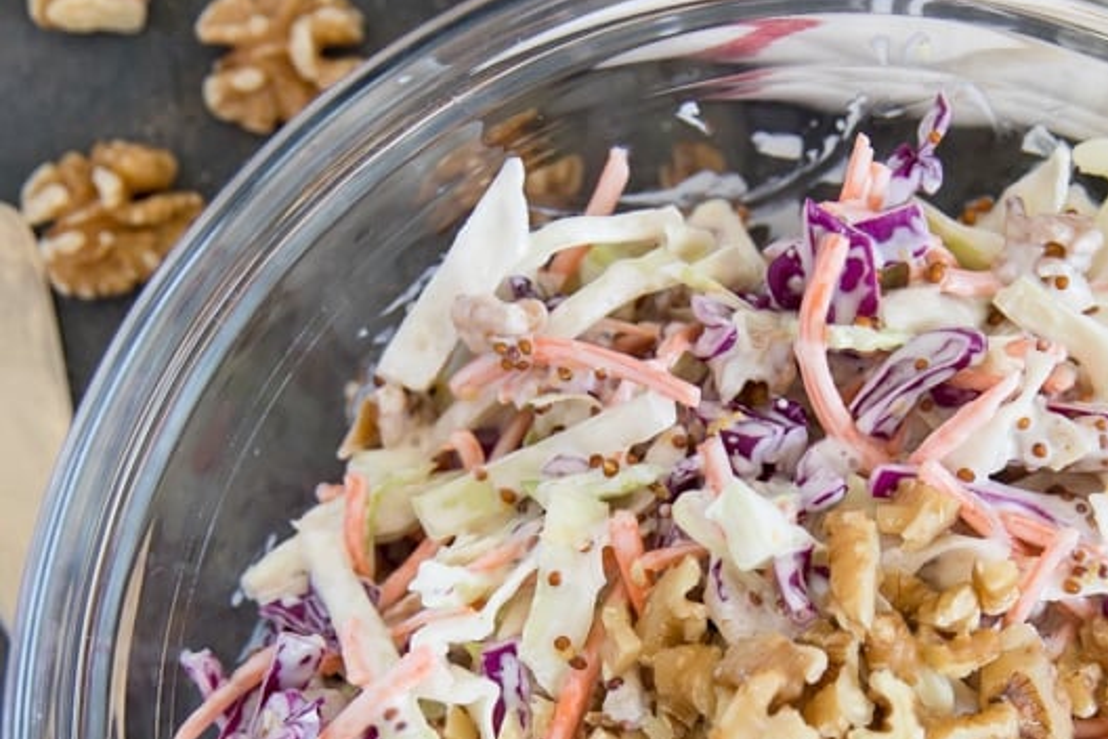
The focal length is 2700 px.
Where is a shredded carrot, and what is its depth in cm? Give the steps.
Position in the image: (817, 351)
Edges: (821, 238), (863, 465)
Apparent size = sqrt((863 - 821)**2 + (465 - 238)**2) = 231 px
Actual size ~ 3.5 cm
Depth = focal length * actual size / apparent size = 2700 * 3.5 / 231 = 40.9 cm
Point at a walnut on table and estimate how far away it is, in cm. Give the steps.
Position in the image: (108, 217)
Edges: (40, 250), (177, 175)
Apparent size = sqrt((177 - 40)**2 + (250 - 175)**2) = 156 px
Actual size ~ 2.8 cm
Depth = focal length * actual size / apparent size = 2700 * 2.8 / 156 = 48.5 cm
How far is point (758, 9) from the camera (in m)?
0.451
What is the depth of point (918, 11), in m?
0.450
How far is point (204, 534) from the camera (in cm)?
45.5
